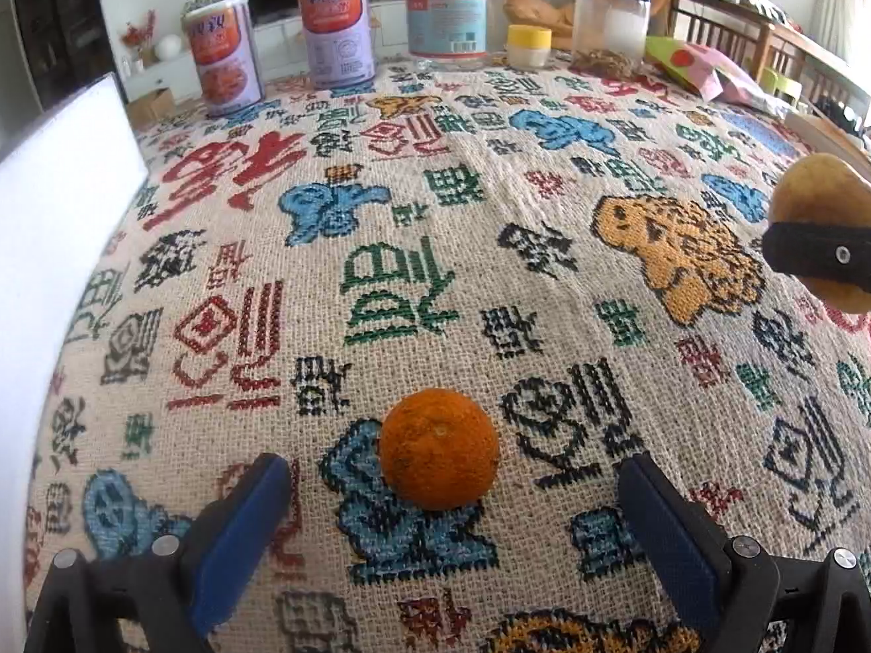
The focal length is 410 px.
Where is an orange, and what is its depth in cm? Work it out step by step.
Location: (439, 449)
Edge pixels: (376, 449), (500, 449)
Span in pixels = 500 - 376 = 124 px
Real span ≈ 3.1 cm
Depth = focal length × real span / span in pixels = 410 × 3.1 / 124 = 10.2 cm
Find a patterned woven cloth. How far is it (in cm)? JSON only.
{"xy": [455, 225], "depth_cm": 18.2}
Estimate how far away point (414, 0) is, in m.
0.29
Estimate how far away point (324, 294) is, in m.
0.16
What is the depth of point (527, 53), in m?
0.34
